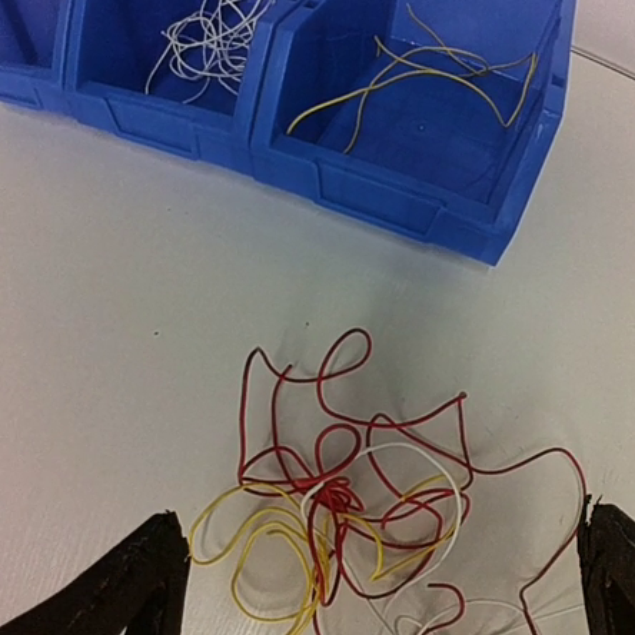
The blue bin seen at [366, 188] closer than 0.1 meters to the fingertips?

No

